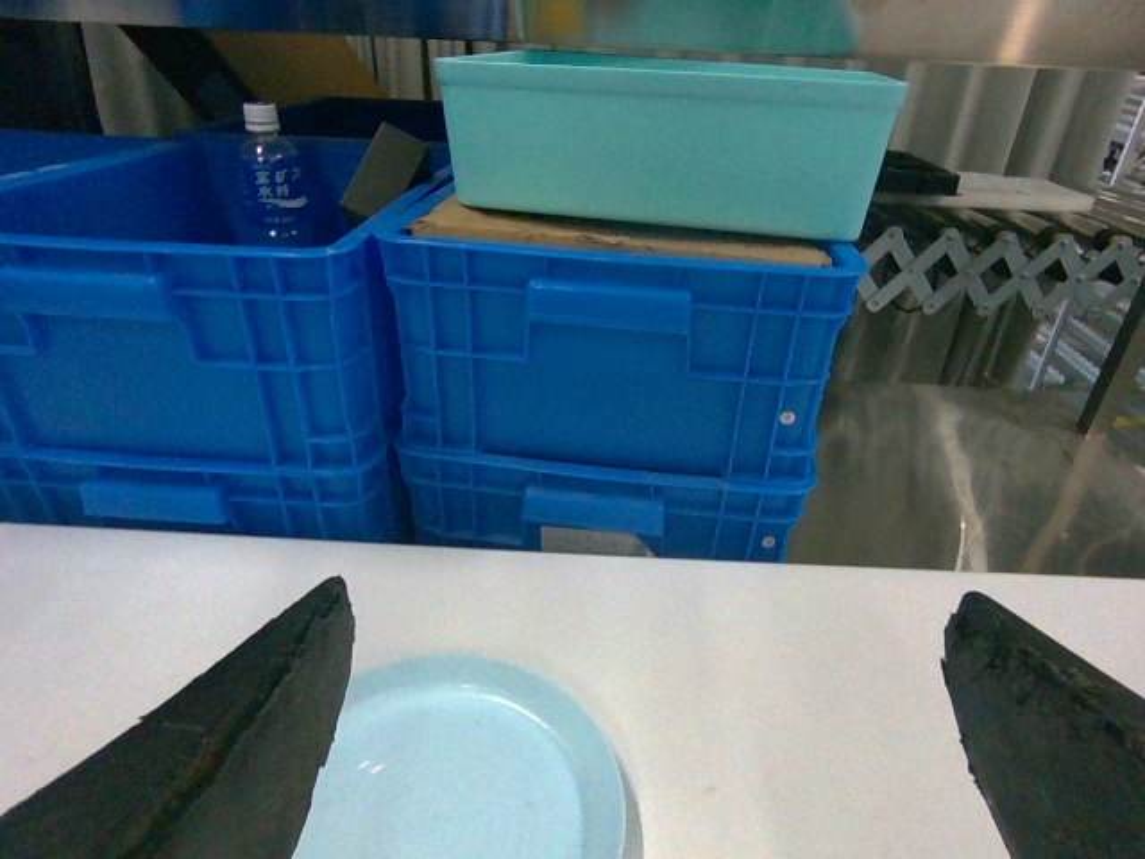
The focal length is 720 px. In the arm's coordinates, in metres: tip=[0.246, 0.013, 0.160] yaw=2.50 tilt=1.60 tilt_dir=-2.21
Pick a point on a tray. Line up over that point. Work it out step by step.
Tray: at (469, 772)
Where the gripper would land: below the image
Offset right in the image ≈ -0.060 m
Offset up in the image ≈ 0.156 m
Image right, in the arm's axes = (cos(yaw), sin(yaw)) = (cos(2.50), sin(2.50)) = (-0.801, 0.598)
Image up, in the arm's axes = (-sin(yaw), cos(yaw)) = (-0.598, -0.801)
Move = offset right × image right + offset up × image up = -0.060 × (-0.801, 0.598) + 0.156 × (-0.598, -0.801) = (-0.045, -0.161) m
New position = tip + move = (0.246, 0.013) + (-0.045, -0.161) = (0.201, -0.148) m
Distance to move = √((-0.045)² + (-0.161)²) = 0.167 m
Lined up before the move (within 0.02 m)? 0.167 ≥ 0.02, so no
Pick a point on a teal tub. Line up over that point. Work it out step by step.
Teal tub: at (666, 135)
Where the gripper would land: below the image
Offset right in the image ≈ 0.040 m
Offset up in the image ≈ 0.446 m
Image right, in the arm's axes = (cos(yaw), sin(yaw)) = (cos(2.50), sin(2.50)) = (-0.801, 0.598)
Image up, in the arm's axes = (-sin(yaw), cos(yaw)) = (-0.598, -0.801)
Move = offset right × image right + offset up × image up = 0.040 × (-0.801, 0.598) + 0.446 × (-0.598, -0.801) = (-0.299, -0.333) m
New position = tip + move = (0.246, 0.013) + (-0.299, -0.333) = (-0.053, -0.320) m
Distance to move = √((-0.299)² + (-0.333)²) = 0.448 m
Lined up before the move (within 0.02 m)? 0.448 ≥ 0.02, so no
